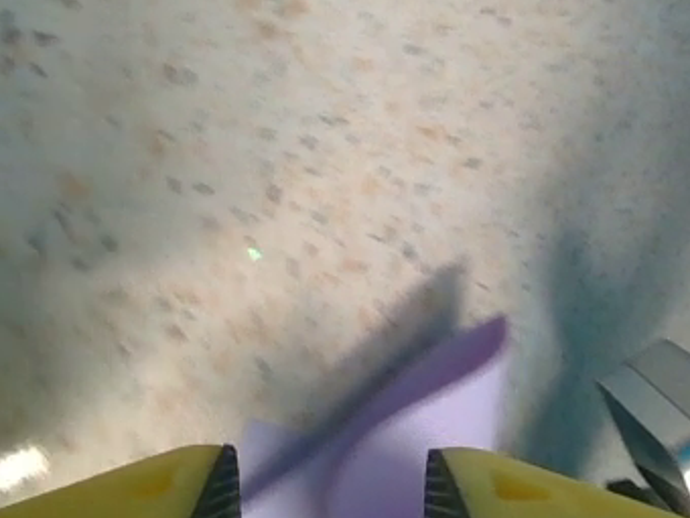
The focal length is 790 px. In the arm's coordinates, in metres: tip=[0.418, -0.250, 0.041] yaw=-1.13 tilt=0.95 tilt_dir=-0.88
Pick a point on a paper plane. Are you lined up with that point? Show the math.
Paper plane: at (382, 490)
Where the gripper would land if it went straight down: (159, 404)
Error right in the picture ≈ 0.038 m
Error up in the picture ≈ -0.030 m
Picture right, in the arm's axes = (cos(yaw), sin(yaw)) = (cos(-1.13), sin(-1.13)) = (0.427, -0.904)
Picture up, in the arm's axes = (-sin(yaw), cos(yaw)) = (0.904, 0.427)
Move = error right * picture right + error up * picture up = 0.038 * (0.427, -0.904) + (-0.030) * (0.904, 0.427) = (-0.011, -0.047) m
Goal = tip + move = (0.418, -0.250) + (-0.011, -0.047) = (0.407, -0.297) m
Distance to move = sqrt((-0.011)^2 + (-0.047)^2) = 0.048 m
Lined up (within 0.02 m)? 0.048 >= 0.02, so no
